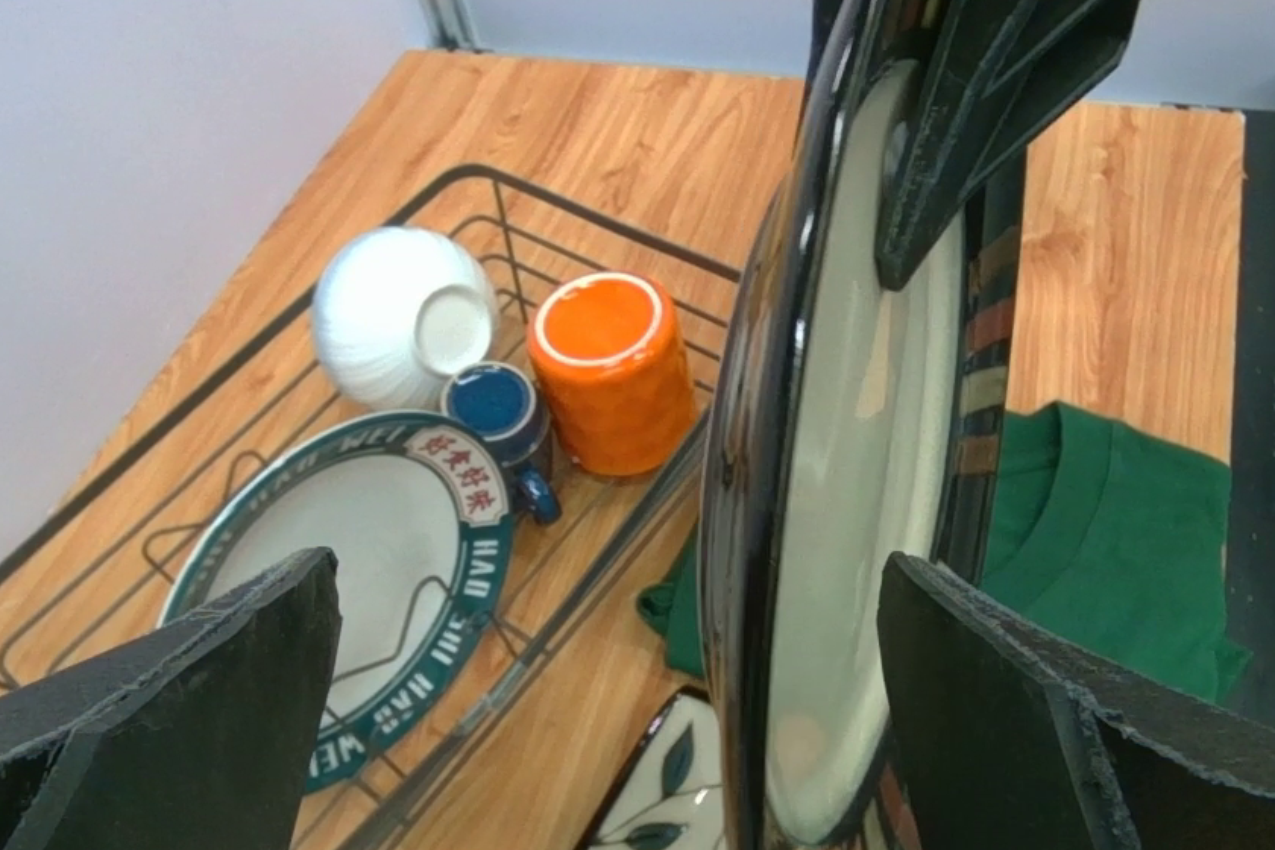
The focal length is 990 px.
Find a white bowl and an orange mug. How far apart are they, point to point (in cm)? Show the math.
White bowl: pixel (406, 301), depth ≈ 57.0 cm
Orange mug: pixel (607, 349), depth ≈ 52.2 cm
Gap in the image plane ≈ 12.2 cm
Depth gap = 57.0 - 52.2 = 4.8 cm
Total distance = √(gap in the image plane² + depth gap²) = √(12.2² + 4.8²) = 13.1 cm
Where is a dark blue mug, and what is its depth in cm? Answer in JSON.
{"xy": [494, 402], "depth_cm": 52.7}
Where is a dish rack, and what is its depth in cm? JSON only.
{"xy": [69, 597], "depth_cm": 62.3}
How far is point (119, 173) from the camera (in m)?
0.663
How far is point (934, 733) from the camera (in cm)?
12.3
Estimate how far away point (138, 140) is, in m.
0.671
